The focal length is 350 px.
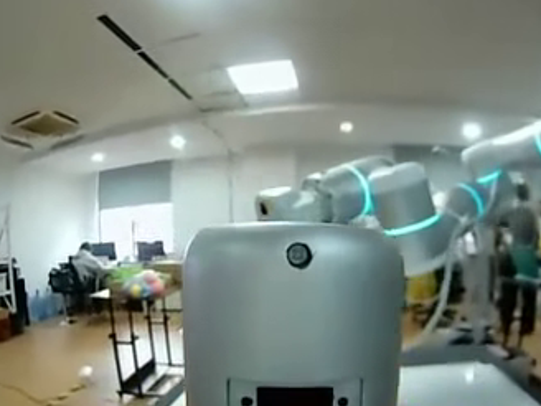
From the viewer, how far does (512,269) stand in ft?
6.935

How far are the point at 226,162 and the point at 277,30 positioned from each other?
116.65 inches

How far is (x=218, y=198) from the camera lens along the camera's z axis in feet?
17.210

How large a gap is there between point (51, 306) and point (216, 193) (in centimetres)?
310.8

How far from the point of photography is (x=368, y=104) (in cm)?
386.1

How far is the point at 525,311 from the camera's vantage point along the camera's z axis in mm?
2138

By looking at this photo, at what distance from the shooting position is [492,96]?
10.865ft

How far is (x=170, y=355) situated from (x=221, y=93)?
8.783ft

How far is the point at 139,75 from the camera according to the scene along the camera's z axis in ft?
9.771

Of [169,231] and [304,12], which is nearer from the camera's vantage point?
[304,12]

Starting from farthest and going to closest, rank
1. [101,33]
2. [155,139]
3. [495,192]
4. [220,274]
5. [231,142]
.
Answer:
[231,142]
[155,139]
[101,33]
[495,192]
[220,274]

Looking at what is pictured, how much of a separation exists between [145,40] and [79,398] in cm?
270.1

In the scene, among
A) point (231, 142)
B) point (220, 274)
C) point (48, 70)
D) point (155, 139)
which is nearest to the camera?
point (220, 274)

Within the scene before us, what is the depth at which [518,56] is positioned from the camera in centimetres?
238.3

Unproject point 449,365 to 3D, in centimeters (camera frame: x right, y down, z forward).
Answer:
(36.1, 31.7, 58.0)

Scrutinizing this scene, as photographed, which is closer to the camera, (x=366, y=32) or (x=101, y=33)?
(x=101, y=33)

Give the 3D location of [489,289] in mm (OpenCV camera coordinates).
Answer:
(1421, 515, 1905)

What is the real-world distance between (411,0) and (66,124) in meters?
3.877

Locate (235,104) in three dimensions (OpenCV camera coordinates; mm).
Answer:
(-422, -1164, 4001)

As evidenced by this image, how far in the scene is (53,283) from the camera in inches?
167.59

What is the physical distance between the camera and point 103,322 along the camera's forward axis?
4236mm

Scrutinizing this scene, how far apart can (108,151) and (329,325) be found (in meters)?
5.248

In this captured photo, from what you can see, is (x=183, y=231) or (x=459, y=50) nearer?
(x=459, y=50)
